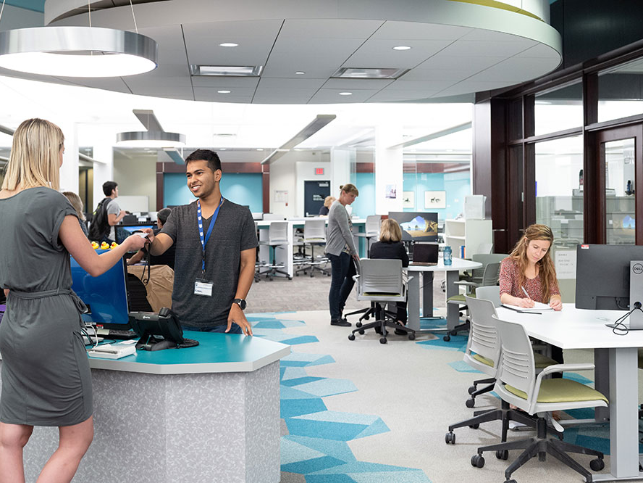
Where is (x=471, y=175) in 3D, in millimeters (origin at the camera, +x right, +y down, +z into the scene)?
(2696, -1182, 11679)

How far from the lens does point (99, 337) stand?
3.12m

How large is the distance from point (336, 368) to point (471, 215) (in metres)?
5.11

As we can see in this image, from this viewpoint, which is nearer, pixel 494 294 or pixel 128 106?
pixel 494 294

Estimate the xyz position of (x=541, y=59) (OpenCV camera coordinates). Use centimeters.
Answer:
(236, -196, 698)

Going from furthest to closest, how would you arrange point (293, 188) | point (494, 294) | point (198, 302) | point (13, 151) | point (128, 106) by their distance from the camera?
point (293, 188) → point (128, 106) → point (494, 294) → point (198, 302) → point (13, 151)

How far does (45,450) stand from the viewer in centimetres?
289

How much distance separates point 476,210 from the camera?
10.4m

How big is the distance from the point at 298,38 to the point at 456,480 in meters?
4.15

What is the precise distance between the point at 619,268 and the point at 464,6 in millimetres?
2849

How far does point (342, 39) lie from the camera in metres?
6.07

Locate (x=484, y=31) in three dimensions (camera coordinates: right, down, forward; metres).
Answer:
(1.47, -1.90, 5.86)

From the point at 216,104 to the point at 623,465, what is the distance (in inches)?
445

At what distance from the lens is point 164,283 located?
4.58m

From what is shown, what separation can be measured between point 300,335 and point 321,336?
252 millimetres

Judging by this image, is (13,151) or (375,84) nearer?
(13,151)

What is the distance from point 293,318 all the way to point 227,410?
629 centimetres

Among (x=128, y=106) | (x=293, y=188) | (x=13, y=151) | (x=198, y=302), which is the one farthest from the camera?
(x=293, y=188)

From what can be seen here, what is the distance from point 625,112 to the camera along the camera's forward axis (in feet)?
24.1

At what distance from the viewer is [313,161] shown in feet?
77.8

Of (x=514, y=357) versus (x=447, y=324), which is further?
(x=447, y=324)

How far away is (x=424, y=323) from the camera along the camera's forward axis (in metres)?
8.48

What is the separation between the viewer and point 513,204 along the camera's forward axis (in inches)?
419
